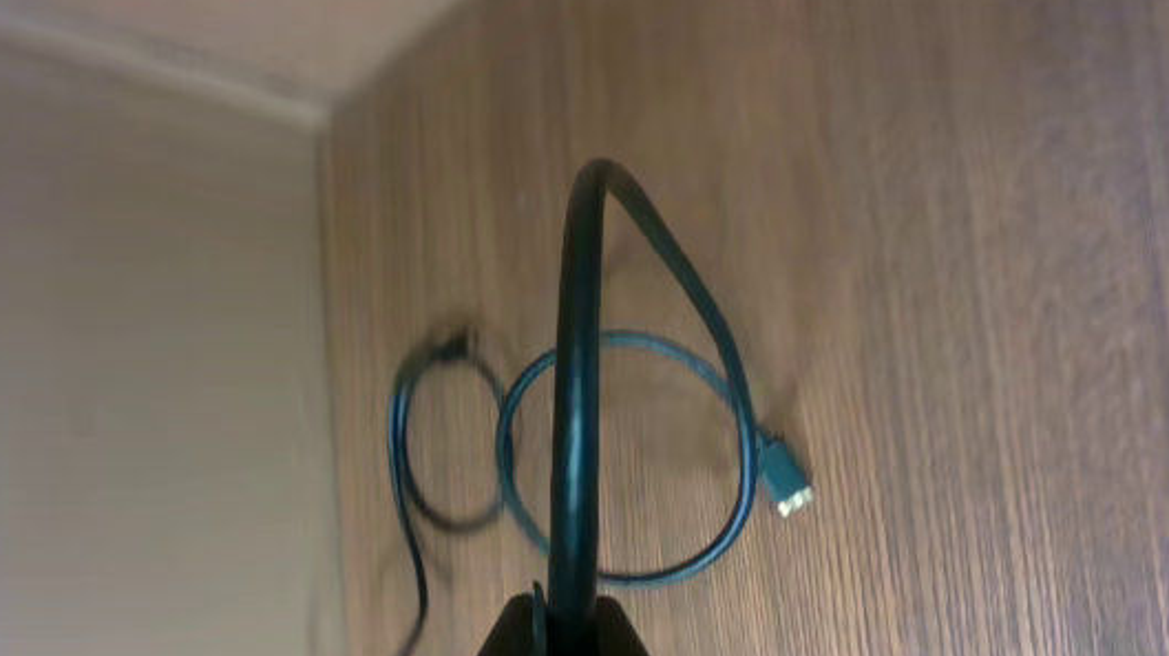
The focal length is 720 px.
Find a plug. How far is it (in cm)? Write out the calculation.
Location: (783, 475)
Edge pixels: (767, 441), (799, 506)
Apparent size = √((799 − 767)² + (506 − 441)²) = 72 px
True size ≈ 2.7 cm
Depth = focal length × true size ÷ apparent size = 720 × 2.7 ÷ 72 = 27.0 cm
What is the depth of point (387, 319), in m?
0.481
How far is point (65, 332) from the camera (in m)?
0.416
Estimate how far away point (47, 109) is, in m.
0.420
